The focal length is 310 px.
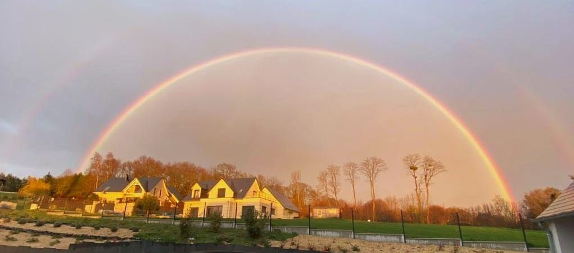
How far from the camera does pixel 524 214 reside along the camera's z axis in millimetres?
44156

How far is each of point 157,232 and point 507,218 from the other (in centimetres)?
4139

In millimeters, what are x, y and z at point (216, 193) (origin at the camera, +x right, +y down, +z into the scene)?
(-11482, 10890, 51000)

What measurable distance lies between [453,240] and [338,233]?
23.8 feet

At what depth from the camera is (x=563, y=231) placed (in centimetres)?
1326

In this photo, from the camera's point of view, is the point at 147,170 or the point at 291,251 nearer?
the point at 291,251

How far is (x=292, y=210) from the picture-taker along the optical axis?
5603 centimetres

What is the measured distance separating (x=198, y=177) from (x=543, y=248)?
70.9m

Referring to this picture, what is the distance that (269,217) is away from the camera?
2608 centimetres

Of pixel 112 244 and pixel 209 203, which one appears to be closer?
pixel 112 244

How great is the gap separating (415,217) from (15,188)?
280 feet

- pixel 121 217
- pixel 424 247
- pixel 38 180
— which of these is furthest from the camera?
pixel 38 180

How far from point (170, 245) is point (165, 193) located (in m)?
55.6

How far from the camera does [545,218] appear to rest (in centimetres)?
1290

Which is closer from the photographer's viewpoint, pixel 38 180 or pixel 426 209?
pixel 426 209

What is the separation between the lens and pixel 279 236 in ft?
72.5

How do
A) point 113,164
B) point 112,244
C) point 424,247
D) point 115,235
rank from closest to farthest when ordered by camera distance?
point 112,244, point 424,247, point 115,235, point 113,164

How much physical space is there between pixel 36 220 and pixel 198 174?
55.3 m

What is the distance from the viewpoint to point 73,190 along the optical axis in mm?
66062

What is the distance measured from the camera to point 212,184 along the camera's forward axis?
56.4m

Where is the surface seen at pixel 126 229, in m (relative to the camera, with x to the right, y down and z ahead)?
(-12.32, 7.89, 24.19)

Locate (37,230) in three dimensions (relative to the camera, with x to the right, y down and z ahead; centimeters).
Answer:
(-1678, 701, 2116)

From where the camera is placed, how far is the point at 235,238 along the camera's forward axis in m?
21.6
